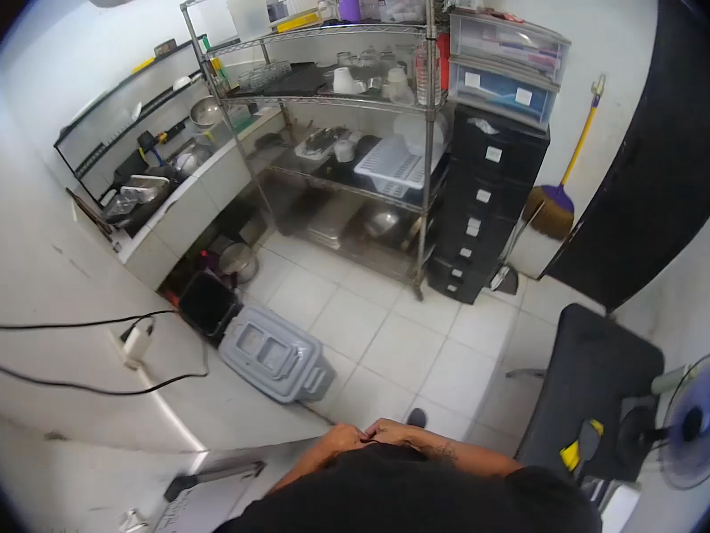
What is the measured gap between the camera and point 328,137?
4.754ft

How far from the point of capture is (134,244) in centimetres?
108.0

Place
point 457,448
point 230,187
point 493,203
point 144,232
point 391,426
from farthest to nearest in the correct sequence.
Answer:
point 230,187
point 144,232
point 493,203
point 391,426
point 457,448

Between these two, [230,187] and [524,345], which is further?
[230,187]

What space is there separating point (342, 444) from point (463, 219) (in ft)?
3.272

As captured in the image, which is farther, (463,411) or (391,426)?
(463,411)

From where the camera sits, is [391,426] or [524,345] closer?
[391,426]

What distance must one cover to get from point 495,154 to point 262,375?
1218mm

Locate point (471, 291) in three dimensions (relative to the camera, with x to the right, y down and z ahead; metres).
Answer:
(0.680, 0.146, 1.486)

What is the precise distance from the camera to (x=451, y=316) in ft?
5.268

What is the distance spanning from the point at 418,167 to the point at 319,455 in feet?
3.933

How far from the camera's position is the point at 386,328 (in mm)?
1631

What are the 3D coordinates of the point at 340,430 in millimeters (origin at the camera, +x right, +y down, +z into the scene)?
(-35, 363, 528)

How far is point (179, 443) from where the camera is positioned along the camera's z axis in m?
0.264

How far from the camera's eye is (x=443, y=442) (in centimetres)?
45.5

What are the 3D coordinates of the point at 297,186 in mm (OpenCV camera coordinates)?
(-405, -560, 1826)

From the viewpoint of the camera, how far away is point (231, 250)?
6.180 feet

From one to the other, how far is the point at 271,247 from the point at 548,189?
6.028ft

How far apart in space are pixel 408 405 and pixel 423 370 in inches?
8.84

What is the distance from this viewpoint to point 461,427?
1.240m

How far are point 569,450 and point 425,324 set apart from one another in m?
1.115

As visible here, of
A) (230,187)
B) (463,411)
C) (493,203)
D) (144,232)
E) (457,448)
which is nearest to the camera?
(457,448)

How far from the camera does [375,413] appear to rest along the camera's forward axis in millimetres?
1413
